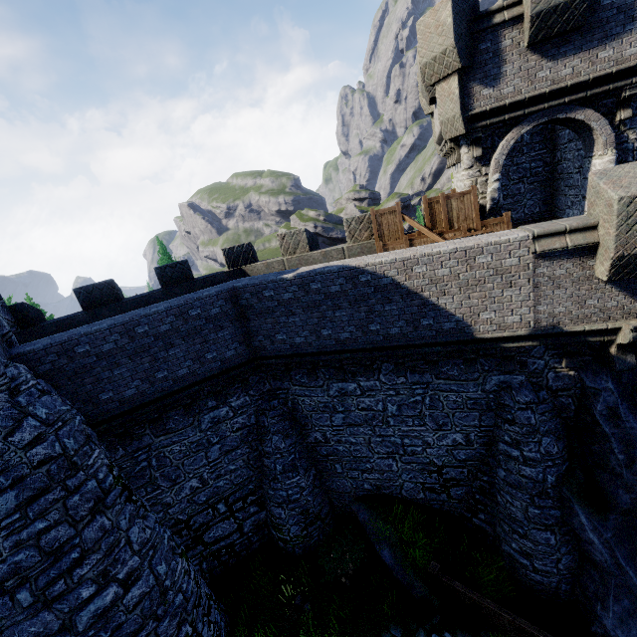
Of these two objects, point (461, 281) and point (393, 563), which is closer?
point (461, 281)

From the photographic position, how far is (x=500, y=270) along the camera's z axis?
7863 mm

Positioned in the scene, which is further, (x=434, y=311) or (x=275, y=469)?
(x=275, y=469)

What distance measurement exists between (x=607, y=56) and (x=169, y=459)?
18.0 m

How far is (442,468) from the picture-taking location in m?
11.1

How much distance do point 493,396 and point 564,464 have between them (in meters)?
2.53

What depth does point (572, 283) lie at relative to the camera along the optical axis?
7.58 metres

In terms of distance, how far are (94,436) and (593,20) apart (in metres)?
17.3

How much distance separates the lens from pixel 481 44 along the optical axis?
9.57m

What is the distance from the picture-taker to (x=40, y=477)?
6652mm

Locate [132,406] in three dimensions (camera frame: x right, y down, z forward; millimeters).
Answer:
(-5500, 2610, 9438)

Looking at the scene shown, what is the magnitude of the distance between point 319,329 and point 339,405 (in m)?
3.20

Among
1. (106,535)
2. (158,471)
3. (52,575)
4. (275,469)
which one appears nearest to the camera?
(52,575)

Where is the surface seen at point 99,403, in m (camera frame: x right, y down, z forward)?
(-6.26, 2.43, 9.08)

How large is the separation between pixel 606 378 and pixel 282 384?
9470 mm

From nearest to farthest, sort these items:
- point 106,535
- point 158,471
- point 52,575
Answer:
point 52,575
point 106,535
point 158,471

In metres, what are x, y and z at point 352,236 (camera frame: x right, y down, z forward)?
(1.38, -3.31, 12.82)

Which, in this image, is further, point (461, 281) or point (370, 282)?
point (370, 282)

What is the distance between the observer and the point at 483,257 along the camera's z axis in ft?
25.8

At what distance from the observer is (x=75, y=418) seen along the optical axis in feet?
24.5

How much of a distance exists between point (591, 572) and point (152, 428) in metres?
13.5

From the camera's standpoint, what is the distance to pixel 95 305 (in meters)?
12.2

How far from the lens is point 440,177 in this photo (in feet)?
246
